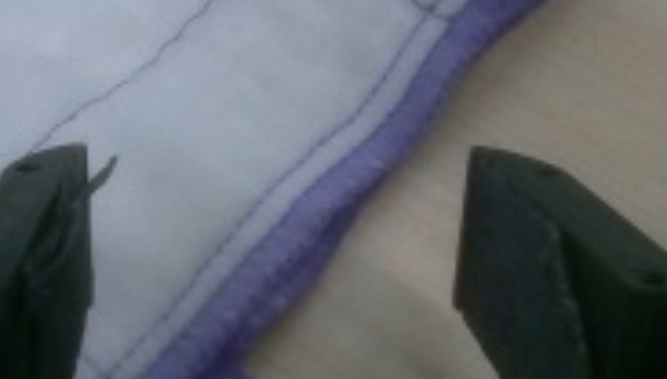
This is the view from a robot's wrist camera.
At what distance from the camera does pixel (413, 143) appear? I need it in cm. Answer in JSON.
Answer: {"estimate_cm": 13.9}
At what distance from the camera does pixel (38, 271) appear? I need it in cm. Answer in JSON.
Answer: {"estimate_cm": 6.9}
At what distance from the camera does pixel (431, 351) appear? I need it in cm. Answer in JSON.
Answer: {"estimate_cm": 12.8}
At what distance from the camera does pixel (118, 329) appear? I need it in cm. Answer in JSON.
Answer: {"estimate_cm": 12.6}
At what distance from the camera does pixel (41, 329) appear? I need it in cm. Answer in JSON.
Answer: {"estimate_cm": 6.8}
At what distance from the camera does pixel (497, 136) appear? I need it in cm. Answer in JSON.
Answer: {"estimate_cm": 14.2}
